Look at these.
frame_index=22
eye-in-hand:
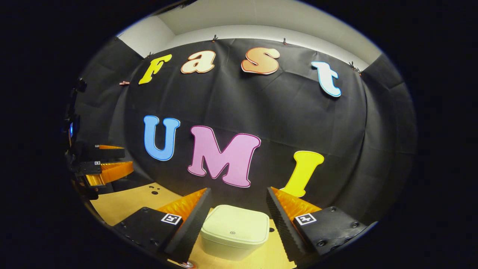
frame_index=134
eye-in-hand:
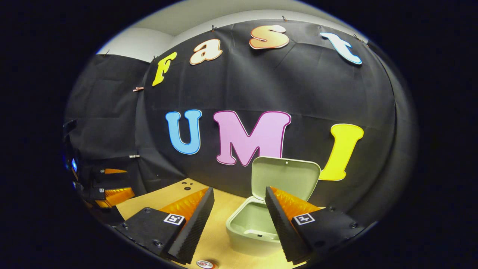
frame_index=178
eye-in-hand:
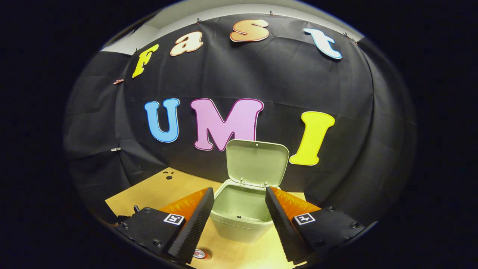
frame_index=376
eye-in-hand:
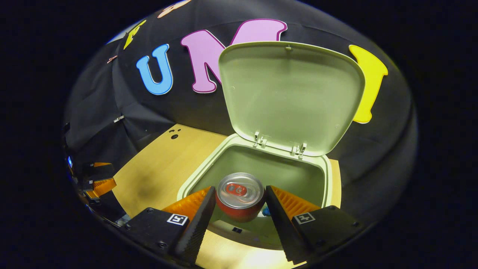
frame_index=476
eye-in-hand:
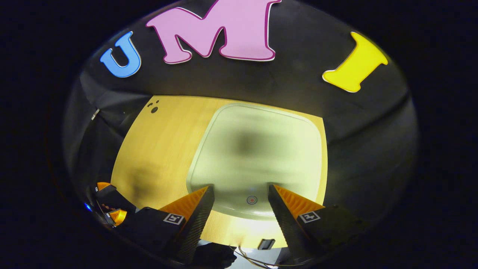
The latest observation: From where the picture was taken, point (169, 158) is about 44.5cm away.
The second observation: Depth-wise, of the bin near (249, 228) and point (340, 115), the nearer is point (340, 115).
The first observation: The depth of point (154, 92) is 61.1cm.
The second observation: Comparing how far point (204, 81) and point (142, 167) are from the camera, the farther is point (142, 167).
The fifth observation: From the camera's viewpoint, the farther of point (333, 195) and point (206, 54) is point (333, 195).
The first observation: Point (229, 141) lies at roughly 54.2cm from the camera.
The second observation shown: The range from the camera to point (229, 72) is 47.4cm.
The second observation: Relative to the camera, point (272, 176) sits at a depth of 30.4cm.
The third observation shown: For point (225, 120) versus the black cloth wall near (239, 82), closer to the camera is the black cloth wall near (239, 82).
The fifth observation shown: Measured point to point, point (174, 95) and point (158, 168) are 48.1cm apart.
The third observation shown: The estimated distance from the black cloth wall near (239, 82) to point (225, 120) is 19.6cm.
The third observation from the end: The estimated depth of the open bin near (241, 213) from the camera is 47.8cm.
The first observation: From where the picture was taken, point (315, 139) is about 45.6cm away.
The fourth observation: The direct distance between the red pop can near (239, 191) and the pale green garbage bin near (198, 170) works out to 7.6cm.
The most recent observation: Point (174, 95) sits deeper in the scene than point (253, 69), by 29.6cm.
